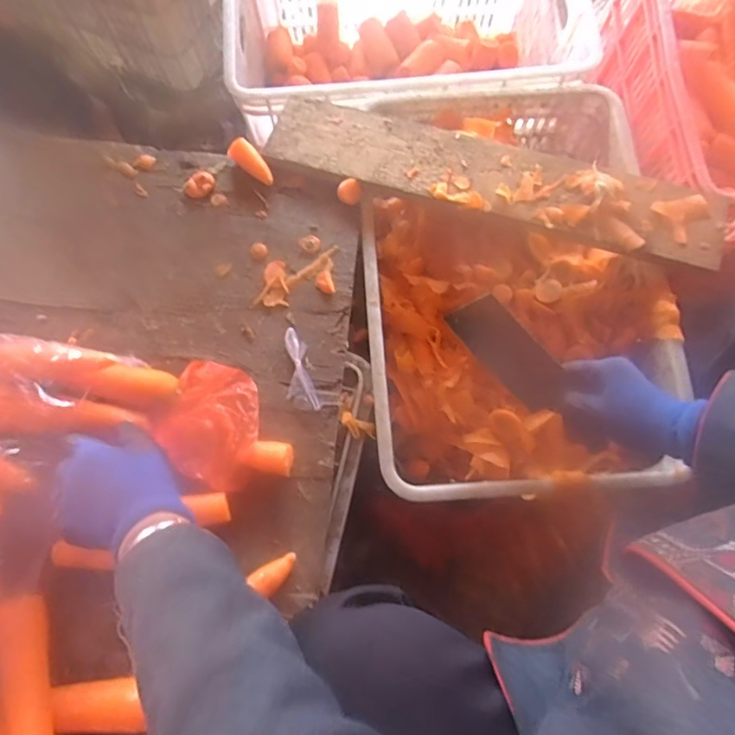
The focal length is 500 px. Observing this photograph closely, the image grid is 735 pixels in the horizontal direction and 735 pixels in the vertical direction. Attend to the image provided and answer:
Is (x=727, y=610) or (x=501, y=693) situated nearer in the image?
(x=727, y=610)

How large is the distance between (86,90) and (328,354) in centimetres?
71.1

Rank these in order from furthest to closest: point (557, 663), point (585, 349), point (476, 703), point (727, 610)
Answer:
1. point (585, 349)
2. point (557, 663)
3. point (476, 703)
4. point (727, 610)

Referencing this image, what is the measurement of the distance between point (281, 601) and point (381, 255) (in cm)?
42.9

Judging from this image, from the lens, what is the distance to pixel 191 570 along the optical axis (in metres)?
0.337

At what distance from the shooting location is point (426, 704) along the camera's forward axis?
36.4cm

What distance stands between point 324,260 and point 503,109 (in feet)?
1.096

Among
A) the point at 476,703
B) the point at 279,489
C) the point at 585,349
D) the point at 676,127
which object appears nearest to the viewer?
the point at 476,703

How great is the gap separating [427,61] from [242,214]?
542mm

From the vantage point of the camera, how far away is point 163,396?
20.08 inches

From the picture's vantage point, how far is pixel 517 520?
771 mm

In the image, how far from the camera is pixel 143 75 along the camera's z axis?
0.942m

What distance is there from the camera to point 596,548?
2.471ft

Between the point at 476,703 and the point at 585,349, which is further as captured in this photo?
the point at 585,349

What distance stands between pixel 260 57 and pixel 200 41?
145 millimetres

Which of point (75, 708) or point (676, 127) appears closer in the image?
point (75, 708)

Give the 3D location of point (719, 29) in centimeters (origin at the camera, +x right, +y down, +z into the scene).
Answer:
(57.8, -55.5, 81.9)

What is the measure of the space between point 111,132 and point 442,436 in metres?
0.797

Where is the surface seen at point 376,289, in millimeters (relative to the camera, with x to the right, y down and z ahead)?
(11, -92, 586)

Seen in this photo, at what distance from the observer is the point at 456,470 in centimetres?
65.5

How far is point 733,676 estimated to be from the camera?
221 mm

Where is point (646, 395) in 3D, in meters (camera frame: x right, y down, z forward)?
(0.253, 0.026, 0.452)

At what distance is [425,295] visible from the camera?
0.651 m
